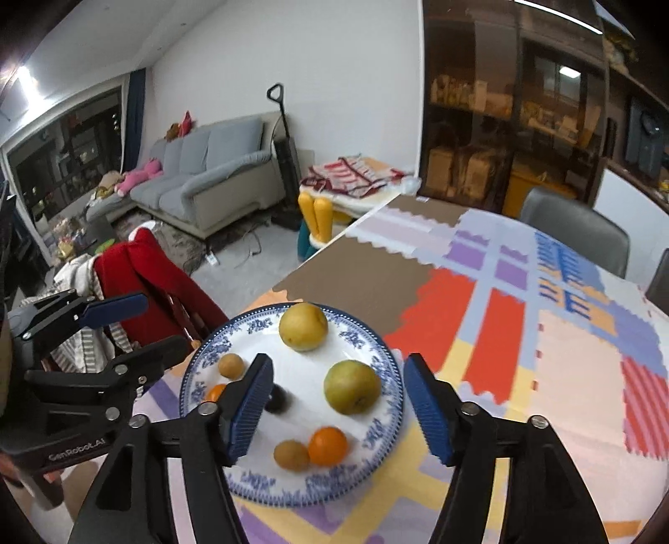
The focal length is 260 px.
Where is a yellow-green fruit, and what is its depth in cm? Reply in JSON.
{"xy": [303, 325], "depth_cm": 24.2}
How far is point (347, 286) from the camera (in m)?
0.347
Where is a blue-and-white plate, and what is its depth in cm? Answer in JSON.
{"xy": [256, 478], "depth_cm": 16.0}
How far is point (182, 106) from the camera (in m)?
2.221
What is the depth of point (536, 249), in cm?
41.7
